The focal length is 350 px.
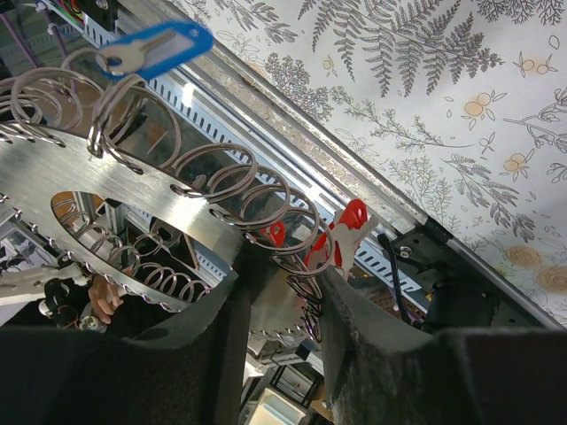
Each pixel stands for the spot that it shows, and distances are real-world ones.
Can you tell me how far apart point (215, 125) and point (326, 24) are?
0.199 meters

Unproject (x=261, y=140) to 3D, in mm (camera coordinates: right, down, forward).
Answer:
(-29, -89, 405)

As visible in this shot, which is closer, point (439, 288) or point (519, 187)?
point (519, 187)

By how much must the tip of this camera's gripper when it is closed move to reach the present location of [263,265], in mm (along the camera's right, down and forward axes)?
(-8, -1, -23)

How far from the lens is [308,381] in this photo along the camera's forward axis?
11.069ft

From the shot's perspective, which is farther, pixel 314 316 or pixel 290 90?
pixel 290 90

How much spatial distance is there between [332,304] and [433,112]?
23.4cm

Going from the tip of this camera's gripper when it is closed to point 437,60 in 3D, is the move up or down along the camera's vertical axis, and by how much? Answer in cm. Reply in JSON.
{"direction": "up", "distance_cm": 13.4}

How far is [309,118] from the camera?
35.1cm

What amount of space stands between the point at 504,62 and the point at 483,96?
2.6cm

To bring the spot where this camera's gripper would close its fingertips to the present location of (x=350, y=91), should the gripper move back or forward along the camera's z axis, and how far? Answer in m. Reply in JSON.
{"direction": "forward", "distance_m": 0.159}

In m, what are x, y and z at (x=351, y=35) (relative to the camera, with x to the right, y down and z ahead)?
(0.052, -0.144, 0.275)

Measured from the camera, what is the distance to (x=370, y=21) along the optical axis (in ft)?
0.853

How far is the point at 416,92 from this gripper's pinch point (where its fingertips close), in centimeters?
20.5

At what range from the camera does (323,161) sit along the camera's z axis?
38.1 centimetres

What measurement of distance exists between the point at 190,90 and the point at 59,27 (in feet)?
0.737

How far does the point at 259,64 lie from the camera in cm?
33.9

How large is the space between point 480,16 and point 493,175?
0.418ft

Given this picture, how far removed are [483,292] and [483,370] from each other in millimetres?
378

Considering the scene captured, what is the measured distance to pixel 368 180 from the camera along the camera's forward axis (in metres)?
0.367

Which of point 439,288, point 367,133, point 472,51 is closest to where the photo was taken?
point 472,51

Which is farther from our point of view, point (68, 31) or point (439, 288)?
point (68, 31)

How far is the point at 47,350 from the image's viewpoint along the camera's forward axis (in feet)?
0.125

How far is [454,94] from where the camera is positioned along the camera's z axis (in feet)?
0.867

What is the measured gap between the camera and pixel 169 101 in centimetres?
44.7

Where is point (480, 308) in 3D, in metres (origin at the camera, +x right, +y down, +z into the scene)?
(0.199, 0.095, 0.353)

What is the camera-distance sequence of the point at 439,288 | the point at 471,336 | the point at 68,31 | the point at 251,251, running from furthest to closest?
the point at 68,31
the point at 439,288
the point at 251,251
the point at 471,336
